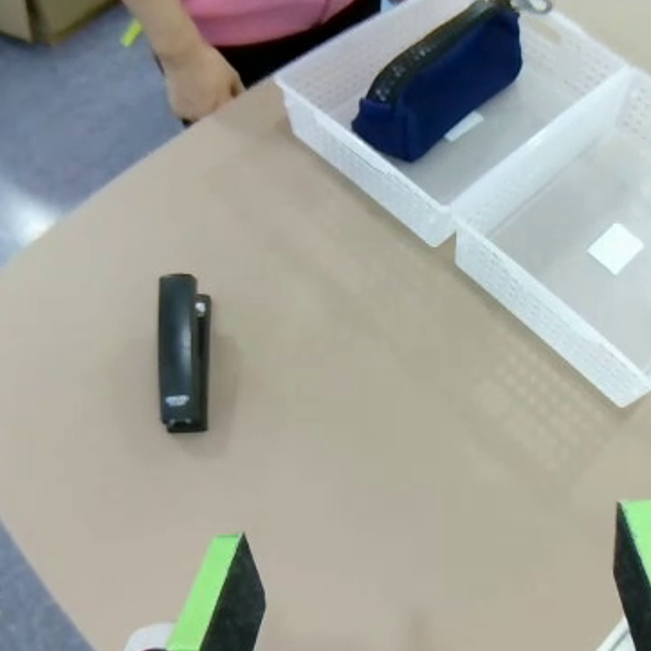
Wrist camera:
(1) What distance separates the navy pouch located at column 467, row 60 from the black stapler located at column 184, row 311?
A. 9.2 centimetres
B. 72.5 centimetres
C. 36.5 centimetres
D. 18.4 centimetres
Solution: C.
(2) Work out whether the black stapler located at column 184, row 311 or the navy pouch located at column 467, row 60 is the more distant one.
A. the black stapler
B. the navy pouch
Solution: B.
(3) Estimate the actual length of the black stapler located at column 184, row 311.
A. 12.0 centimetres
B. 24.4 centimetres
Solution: A.
